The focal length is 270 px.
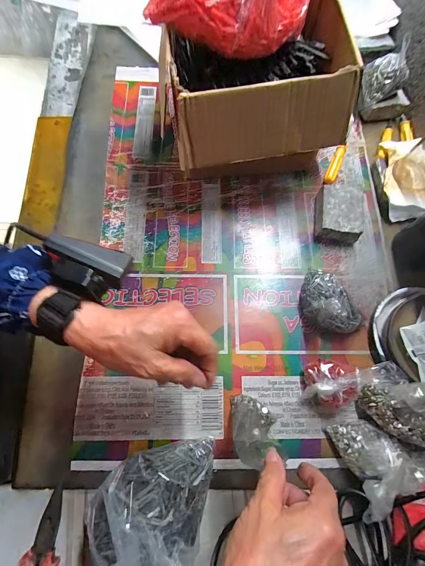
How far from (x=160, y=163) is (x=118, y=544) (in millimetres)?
465

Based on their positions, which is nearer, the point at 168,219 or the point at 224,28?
the point at 224,28

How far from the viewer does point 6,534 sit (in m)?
0.292

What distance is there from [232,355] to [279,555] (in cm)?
19.9

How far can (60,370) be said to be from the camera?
1.111ft

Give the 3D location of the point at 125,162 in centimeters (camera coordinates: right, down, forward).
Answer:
(-13.8, -19.1, 42.9)

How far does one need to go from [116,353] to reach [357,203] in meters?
0.374

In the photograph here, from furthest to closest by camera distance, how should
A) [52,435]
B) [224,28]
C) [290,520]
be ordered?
[52,435], [224,28], [290,520]

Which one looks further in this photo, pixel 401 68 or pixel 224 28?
pixel 401 68

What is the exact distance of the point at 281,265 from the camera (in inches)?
15.19

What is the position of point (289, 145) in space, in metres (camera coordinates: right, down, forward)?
(0.094, -0.167, 0.327)

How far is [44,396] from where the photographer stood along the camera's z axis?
332mm

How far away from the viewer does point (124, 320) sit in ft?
0.711

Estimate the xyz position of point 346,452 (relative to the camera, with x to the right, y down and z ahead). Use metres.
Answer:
(0.153, 0.193, 0.307)

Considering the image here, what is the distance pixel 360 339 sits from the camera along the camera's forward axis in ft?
1.172

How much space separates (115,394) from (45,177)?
0.344 metres

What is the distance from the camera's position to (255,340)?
1.162 ft

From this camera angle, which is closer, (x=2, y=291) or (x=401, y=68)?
(x=2, y=291)

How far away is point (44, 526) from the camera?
0.286 metres

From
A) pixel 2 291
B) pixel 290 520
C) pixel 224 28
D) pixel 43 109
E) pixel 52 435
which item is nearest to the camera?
pixel 290 520

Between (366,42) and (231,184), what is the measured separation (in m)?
0.364

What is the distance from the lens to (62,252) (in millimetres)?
221

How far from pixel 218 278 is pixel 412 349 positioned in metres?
0.257
